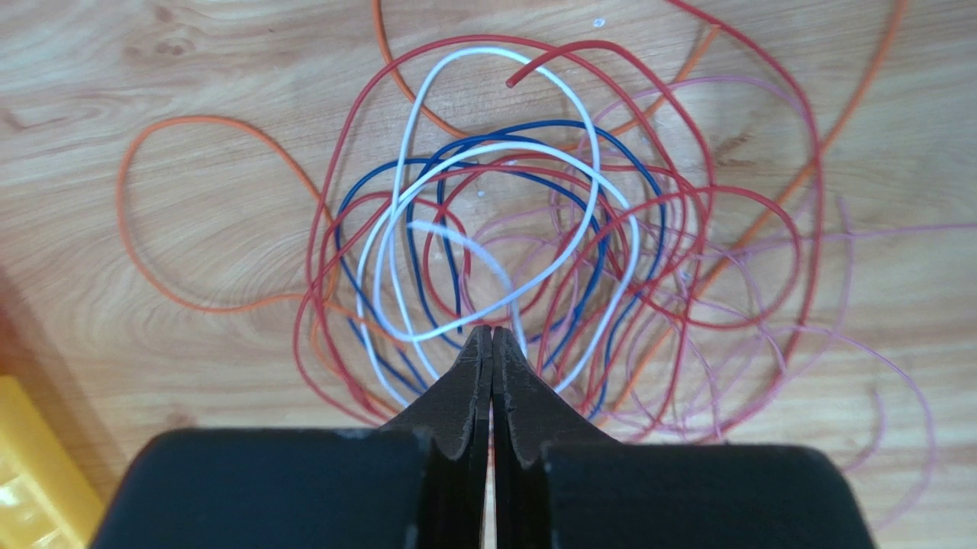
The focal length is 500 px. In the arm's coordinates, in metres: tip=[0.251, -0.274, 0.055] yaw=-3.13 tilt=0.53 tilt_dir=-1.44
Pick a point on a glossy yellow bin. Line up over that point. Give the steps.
Glossy yellow bin: at (49, 500)
Going straight down, the gripper lands at: (503, 286)
Gap right in the image ≈ -0.200 m
Gap up in the image ≈ -0.100 m
Image right, in the arm's axes = (cos(yaw), sin(yaw)) = (cos(-3.13), sin(-3.13)) = (-1.000, -0.012)
Image up, in the arm's axes = (-sin(yaw), cos(yaw)) = (0.012, -1.000)
Move = gap right × image right + gap up × image up = -0.200 × (-1.000, -0.012) + (-0.100) × (0.012, -1.000) = (0.199, 0.102) m
Target = tip + move = (0.251, -0.274) + (0.199, 0.102) = (0.450, -0.172) m
Length of the move = √(0.199² + 0.102²) = 0.224 m
Already lined up (within 0.02 m)? 0.224 ≥ 0.02, so no
